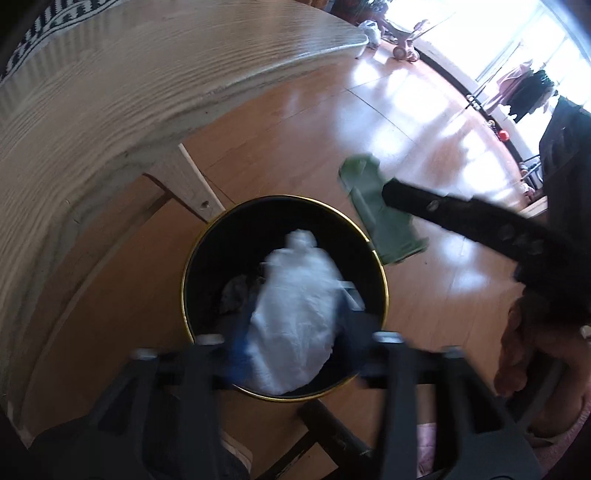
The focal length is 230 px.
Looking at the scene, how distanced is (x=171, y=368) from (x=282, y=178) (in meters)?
0.589

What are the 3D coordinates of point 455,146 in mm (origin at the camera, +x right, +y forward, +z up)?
(1012, 1102, 599)

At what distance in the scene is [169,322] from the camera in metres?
0.433

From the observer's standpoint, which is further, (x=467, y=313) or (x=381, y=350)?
(x=467, y=313)

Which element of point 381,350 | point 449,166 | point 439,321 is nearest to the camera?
point 381,350

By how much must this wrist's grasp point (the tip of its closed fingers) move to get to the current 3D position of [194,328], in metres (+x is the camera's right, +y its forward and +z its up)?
(-0.110, 0.085, -0.060)

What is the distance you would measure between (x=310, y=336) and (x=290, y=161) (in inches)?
24.00

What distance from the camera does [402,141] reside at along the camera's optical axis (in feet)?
2.861

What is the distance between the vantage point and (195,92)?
0.218 ft

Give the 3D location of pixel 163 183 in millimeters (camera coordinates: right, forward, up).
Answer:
(-122, 179, 52)

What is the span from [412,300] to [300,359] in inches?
25.37

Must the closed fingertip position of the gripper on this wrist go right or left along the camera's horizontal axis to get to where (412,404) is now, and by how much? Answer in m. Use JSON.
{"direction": "right", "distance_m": 0.031}

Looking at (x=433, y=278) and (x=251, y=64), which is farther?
(x=433, y=278)

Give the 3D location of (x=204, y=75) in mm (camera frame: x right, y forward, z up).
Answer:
(-38, 70, 68)

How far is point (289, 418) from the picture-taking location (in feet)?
1.479

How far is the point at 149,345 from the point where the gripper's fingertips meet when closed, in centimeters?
47.6

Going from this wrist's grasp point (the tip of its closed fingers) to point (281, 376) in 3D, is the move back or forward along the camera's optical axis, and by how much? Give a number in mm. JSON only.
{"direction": "back", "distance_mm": 36}

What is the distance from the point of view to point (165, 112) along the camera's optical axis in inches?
2.38

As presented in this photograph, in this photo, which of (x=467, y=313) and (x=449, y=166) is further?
(x=449, y=166)

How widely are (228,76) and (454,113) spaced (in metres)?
2.170

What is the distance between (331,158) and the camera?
27.30 inches

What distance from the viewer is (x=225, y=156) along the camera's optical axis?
0.589 meters

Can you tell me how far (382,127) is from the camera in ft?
2.833

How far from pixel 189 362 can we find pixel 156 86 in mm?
104

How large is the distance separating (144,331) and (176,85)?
0.528 m

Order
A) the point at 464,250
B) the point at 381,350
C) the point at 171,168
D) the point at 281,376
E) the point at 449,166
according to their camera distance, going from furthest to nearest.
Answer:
the point at 449,166 > the point at 464,250 > the point at 171,168 > the point at 281,376 > the point at 381,350

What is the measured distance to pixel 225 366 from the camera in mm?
71
